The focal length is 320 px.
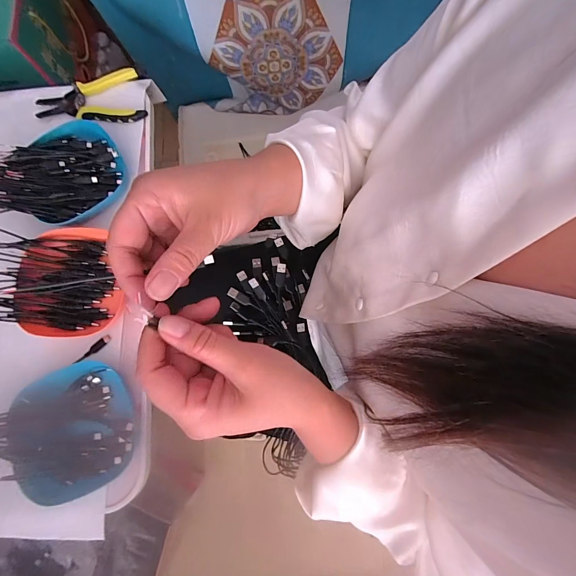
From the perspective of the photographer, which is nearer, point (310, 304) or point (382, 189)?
point (382, 189)

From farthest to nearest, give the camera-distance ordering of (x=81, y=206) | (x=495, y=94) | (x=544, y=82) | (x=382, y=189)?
(x=81, y=206) → (x=382, y=189) → (x=495, y=94) → (x=544, y=82)

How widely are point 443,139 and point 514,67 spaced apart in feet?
0.157

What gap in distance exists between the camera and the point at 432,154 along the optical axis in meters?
0.219

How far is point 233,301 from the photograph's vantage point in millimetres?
453

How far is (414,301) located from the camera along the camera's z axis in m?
0.230

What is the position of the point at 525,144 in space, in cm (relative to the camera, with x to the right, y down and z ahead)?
(12.1, -7.3, 16.2)

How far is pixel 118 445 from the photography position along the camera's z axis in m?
0.373

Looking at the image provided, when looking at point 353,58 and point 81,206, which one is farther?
point 353,58

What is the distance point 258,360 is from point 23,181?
0.434 m

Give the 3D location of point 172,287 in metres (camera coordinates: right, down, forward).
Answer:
(-0.071, 0.000, 0.194)

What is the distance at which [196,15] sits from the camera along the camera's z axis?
0.625 m

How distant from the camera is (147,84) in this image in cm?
49.5

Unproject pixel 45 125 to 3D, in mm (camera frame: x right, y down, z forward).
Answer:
(-360, -241, 470)

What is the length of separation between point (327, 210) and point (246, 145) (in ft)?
2.642

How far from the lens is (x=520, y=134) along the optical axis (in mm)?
161

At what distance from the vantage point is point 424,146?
22.5 centimetres

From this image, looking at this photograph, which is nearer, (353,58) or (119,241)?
(119,241)

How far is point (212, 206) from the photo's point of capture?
0.687 feet

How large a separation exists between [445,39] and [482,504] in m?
0.285

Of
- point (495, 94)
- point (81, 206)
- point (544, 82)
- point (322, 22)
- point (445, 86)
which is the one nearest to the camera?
point (544, 82)

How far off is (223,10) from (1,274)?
616 mm

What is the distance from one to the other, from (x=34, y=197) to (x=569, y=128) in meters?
0.536
